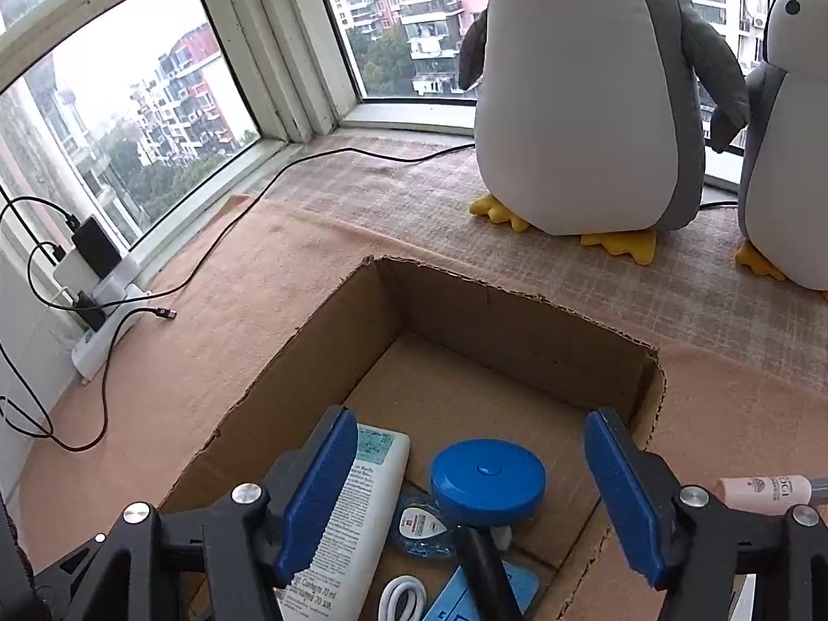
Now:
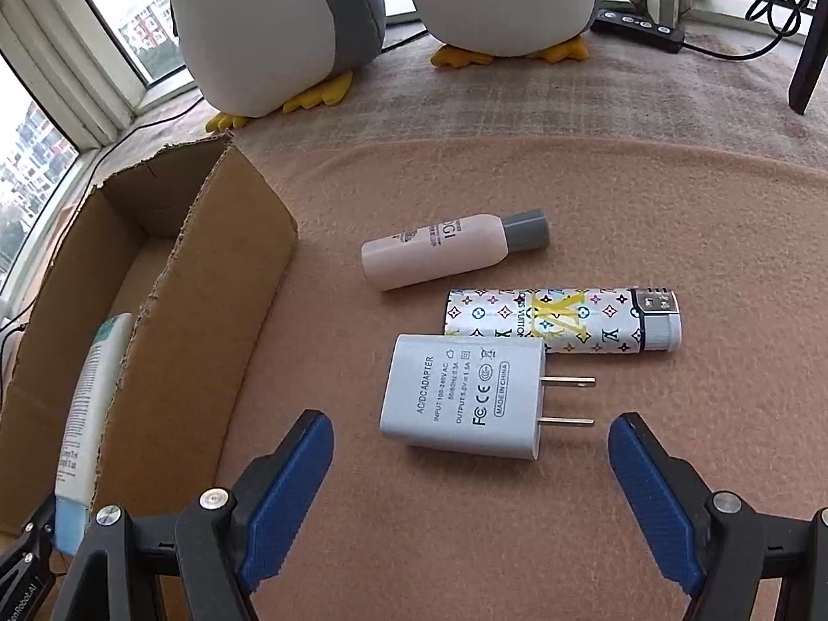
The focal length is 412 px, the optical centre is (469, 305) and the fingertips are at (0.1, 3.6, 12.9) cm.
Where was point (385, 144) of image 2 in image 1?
[712, 353]
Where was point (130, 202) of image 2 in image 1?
[412, 296]
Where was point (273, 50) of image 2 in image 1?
[606, 185]
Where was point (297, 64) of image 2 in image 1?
[621, 209]
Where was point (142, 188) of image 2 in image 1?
[452, 300]
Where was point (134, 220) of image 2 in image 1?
[402, 311]
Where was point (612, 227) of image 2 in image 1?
out of view
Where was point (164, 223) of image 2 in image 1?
[442, 332]
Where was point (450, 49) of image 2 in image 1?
[753, 250]
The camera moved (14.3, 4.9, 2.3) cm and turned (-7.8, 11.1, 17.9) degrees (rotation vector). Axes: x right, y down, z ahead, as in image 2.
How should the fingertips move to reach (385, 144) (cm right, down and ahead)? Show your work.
In image 1: (712, 353)
Lens distortion: too large to triangulate
Estimated depth ≈ 21.1 cm
Right of the camera ≈ -4.6 cm
Down from the camera ≈ -8.9 cm
From the fingertips = (right, down, depth) - fingertips = (-4.6, -8.9, 21.1) - (0.1, 3.6, 12.9) = (-4.7, -12.5, 8.2) cm
Between the fingers? no
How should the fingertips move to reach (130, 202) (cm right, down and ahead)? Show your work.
In image 1: (412, 296)
Lens distortion: too large to triangulate
Estimated depth ≈ 19.5 cm
Right of the camera ≈ -22.2 cm
Down from the camera ≈ -6.7 cm
From the fingertips = (right, down, depth) - fingertips = (-22.2, -6.7, 19.5) - (0.1, 3.6, 12.9) = (-22.3, -10.3, 6.6) cm
Between the fingers? no
